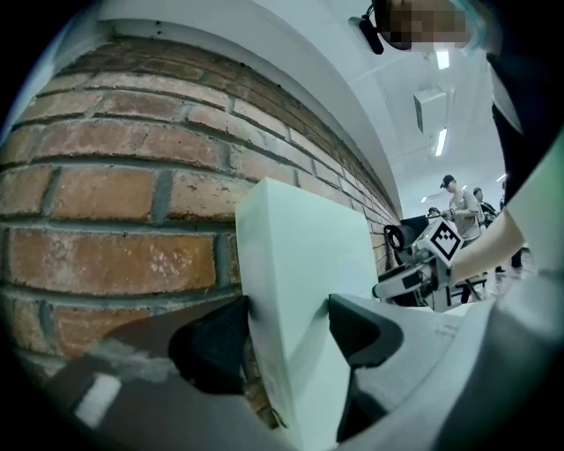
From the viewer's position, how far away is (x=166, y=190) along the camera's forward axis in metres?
0.091

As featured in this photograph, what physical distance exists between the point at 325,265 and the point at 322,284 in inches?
0.57

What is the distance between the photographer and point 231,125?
0.149 metres

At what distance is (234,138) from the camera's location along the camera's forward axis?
149mm

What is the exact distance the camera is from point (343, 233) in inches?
4.71

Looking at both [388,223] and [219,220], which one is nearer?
[219,220]

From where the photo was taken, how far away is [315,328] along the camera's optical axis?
0.257 feet

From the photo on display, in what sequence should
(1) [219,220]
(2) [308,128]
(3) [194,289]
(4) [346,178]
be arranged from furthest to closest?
(4) [346,178], (2) [308,128], (1) [219,220], (3) [194,289]

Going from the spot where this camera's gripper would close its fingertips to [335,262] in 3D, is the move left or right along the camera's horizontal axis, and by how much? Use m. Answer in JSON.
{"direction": "right", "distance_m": 0.034}

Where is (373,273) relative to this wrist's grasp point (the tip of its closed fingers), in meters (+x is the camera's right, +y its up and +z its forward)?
(0.108, -0.006, 0.041)

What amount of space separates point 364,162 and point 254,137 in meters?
0.730

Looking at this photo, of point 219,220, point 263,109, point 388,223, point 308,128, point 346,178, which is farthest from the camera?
point 388,223

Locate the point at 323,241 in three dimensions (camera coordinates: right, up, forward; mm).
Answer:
(31, -11, 102)

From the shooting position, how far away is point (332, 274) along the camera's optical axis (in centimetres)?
10.1

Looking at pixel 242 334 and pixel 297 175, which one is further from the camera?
pixel 297 175

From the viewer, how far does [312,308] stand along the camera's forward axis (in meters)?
0.080

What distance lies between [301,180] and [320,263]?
172 millimetres

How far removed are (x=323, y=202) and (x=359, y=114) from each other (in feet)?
1.482

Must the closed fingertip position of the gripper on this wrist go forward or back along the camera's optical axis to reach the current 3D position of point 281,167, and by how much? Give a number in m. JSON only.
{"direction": "forward", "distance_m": 0.087}

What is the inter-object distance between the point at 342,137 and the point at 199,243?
2.093 feet

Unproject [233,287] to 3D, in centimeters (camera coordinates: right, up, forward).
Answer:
(-4.8, -5.6, 11.4)

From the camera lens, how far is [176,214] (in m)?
0.095

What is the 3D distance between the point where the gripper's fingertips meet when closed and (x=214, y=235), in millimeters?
86

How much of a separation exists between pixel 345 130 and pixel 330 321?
0.562m

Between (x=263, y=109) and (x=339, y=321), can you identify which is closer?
(x=339, y=321)

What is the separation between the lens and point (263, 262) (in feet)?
0.254

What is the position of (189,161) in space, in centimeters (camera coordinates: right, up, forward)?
(-9.5, 6.7, 10.8)
